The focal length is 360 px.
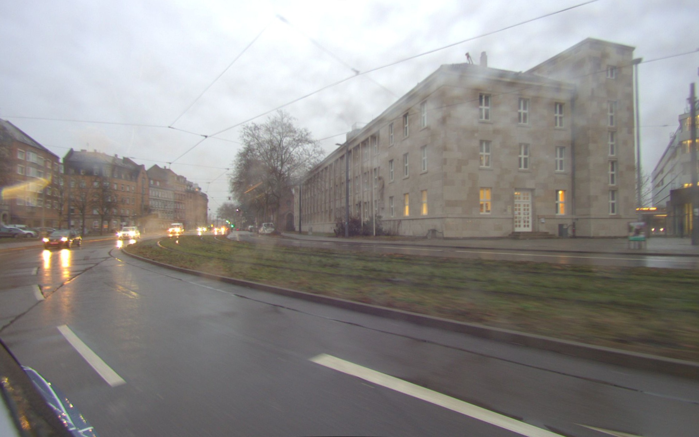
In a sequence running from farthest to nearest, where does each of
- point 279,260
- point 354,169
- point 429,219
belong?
point 354,169, point 429,219, point 279,260

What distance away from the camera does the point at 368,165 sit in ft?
137

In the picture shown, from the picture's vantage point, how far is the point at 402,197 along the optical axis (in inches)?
1307

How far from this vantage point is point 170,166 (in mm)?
25486

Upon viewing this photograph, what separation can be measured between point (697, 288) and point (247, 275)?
33.9 ft

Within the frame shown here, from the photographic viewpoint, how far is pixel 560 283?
8505 millimetres

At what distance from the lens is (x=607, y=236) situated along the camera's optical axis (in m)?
28.6

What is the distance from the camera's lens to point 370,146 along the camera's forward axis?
4143 cm

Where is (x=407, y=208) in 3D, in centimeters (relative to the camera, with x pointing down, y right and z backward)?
(-81, 577, -3315)

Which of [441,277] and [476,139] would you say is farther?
[476,139]

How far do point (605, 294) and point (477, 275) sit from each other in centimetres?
328

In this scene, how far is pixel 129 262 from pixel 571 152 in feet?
106

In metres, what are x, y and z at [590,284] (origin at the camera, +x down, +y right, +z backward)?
(1.50, 5.67, -8.37)

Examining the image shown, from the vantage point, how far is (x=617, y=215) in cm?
2904

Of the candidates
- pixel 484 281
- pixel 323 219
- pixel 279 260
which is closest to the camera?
pixel 484 281

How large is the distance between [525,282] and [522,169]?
74.5ft

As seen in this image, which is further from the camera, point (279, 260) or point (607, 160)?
point (607, 160)

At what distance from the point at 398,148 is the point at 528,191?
11.8 meters

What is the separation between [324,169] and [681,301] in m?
58.2

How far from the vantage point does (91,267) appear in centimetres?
1439

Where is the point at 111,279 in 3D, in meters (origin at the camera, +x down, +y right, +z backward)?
(1.74, -6.71, -10.48)

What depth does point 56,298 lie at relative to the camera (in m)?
7.77

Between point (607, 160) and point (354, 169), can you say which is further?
point (354, 169)
